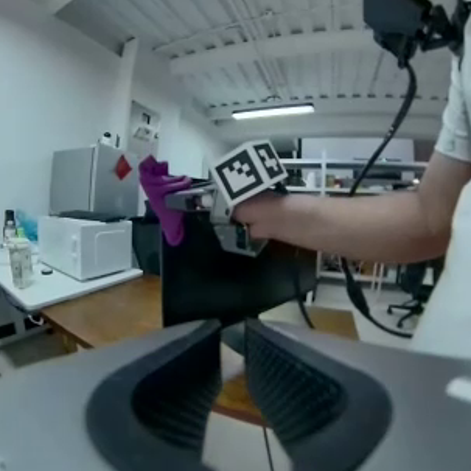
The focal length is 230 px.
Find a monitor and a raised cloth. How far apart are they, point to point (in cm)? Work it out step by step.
Monitor: pixel (207, 279), depth ≈ 49.2 cm
Raised cloth: pixel (160, 193), depth ≈ 38.5 cm
Gap across the image ≈ 19.2 cm
Depth gap = 49.2 - 38.5 = 10.7 cm
Straight-line distance = sqrt(gap across the image^2 + depth gap^2) = sqrt(19.2^2 + 10.7^2) = 22.0 cm
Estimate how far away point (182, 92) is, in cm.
317.9
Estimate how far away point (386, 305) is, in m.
2.10
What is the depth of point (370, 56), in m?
2.03
